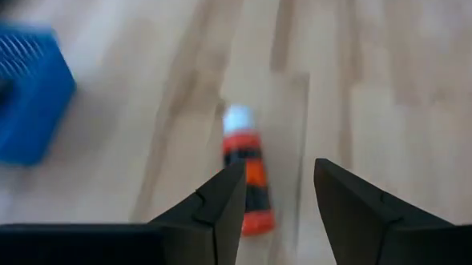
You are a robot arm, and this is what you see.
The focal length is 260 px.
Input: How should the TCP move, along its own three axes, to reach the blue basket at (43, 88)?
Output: 0.191m left, then 0.009m up, then 0.116m forward
